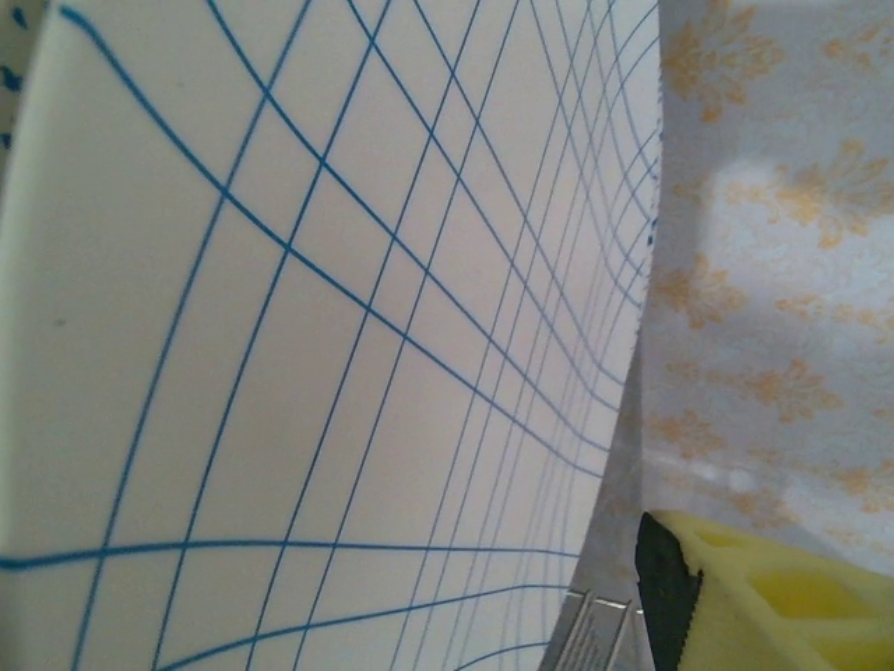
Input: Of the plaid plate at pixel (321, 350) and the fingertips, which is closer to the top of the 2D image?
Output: The plaid plate at pixel (321, 350) is closer to the top edge than the fingertips.
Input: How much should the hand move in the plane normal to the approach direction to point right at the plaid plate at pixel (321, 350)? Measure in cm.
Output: You'd move 2.4cm left and 2.4cm up.
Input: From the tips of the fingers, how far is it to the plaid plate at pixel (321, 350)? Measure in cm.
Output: I'd put it at 4.2cm.
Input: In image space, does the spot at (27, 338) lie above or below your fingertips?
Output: The spot at (27, 338) appears above the fingertips in the frame.
